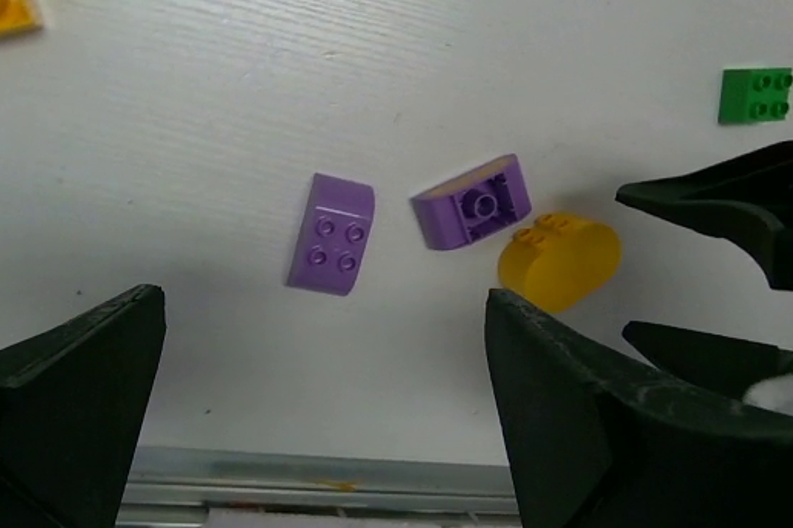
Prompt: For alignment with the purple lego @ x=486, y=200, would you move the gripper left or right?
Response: Right.

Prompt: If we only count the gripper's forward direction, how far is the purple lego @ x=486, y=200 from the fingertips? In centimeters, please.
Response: Looks like 14.1 cm.

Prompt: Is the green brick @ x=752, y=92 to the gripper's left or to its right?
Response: I'd say right.

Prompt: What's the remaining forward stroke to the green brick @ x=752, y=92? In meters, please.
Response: 0.209 m forward.

